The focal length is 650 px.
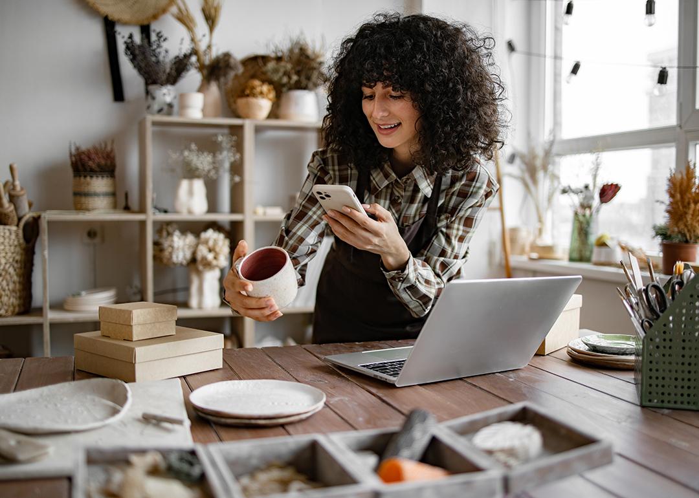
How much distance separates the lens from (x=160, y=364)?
48.6 inches

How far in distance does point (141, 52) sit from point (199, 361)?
216 cm

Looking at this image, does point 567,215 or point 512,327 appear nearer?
point 512,327

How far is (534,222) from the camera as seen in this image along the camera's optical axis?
3.67m

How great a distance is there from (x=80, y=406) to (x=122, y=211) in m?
2.25

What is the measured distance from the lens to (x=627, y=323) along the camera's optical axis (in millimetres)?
2740

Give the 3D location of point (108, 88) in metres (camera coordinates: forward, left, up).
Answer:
(3.20, 1.18, 0.79)

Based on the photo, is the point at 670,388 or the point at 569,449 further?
the point at 670,388

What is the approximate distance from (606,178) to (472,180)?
1623 millimetres

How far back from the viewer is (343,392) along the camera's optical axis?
1.19m

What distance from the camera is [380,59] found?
172 centimetres

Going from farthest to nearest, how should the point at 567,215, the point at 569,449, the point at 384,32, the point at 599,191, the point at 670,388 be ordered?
1. the point at 567,215
2. the point at 599,191
3. the point at 384,32
4. the point at 670,388
5. the point at 569,449

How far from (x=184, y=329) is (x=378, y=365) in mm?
419

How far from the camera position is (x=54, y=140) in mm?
3135

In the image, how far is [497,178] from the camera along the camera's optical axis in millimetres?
3420

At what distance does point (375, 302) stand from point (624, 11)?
2.11 m

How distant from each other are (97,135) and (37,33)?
0.54 metres

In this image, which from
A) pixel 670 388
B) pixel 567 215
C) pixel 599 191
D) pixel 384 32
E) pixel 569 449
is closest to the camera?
pixel 569 449

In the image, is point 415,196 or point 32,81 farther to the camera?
point 32,81

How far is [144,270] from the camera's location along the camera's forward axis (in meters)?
3.11

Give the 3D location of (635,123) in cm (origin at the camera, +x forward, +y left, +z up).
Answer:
(302, -133, 58)

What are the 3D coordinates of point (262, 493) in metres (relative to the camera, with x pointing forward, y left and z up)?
(0.68, 0.09, -0.26)

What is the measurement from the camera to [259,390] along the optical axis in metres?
1.14
